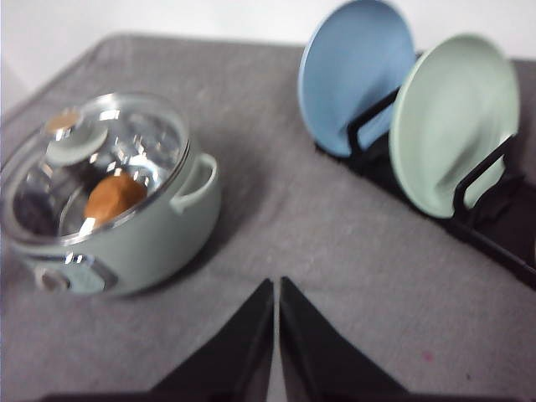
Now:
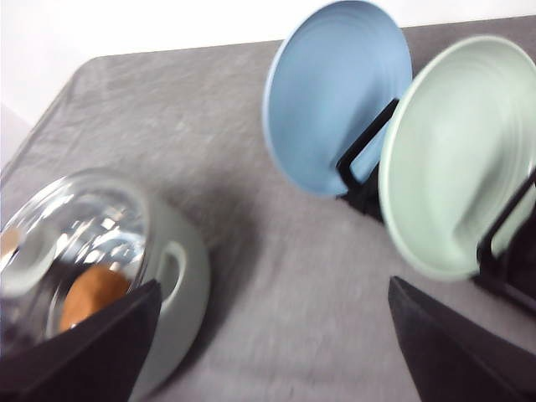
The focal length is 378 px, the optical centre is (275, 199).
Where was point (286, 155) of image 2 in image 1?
[311, 106]
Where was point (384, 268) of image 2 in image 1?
[373, 216]
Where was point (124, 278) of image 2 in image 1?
[145, 190]
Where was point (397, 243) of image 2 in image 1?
[397, 167]
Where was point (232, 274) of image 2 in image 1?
[238, 209]
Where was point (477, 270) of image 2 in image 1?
[451, 216]
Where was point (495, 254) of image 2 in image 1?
[467, 204]
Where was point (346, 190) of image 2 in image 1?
[350, 153]
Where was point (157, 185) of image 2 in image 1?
hidden
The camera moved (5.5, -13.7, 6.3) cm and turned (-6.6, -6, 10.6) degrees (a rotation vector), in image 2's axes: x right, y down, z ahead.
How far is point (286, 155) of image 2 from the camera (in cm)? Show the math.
Same point in image 1: (311, 106)
Lens distortion: small
Corrected for the turn = (311, 106) rotated by (6.6, 6, -10.6) degrees = (330, 48)
Disparity in y = 48 − 155 = -107 px
Pixels from centre = 48 − 199 = -151 px
Depth = (focal length × move down − pixels from centre × move ahead) ÷ disparity = (378 × (-13.7) − (-151) × 6.3) ÷ (-107) = (-5178.6 − (-951.3)) ÷ (-107) = -4227.3 ÷ (-107) = 39.5 cm
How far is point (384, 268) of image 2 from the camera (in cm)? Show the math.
Same point in image 1: (373, 216)
Lens distortion: small
Corrected for the turn = (373, 216) rotated by (6.6, 6, -10.6) degrees = (414, 150)
Disparity in y = 150 − 268 = -118 px
Pixels from centre = 150 − 199 = -49 px
Depth = (focal length × move down − pixels from centre × move ahead) ÷ disparity = (378 × (-13.7) − (-49) × 6.3) ÷ (-118) = (-5178.6 − (-308.7)) ÷ (-118) = -4869.9 ÷ (-118) = 41.3 cm
